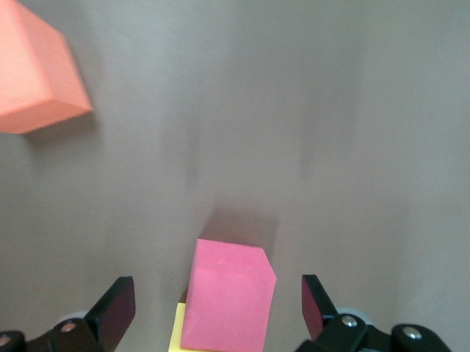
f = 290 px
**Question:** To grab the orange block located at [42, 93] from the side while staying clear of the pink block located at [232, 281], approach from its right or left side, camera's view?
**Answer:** left

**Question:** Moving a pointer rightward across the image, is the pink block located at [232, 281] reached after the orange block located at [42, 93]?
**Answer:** yes

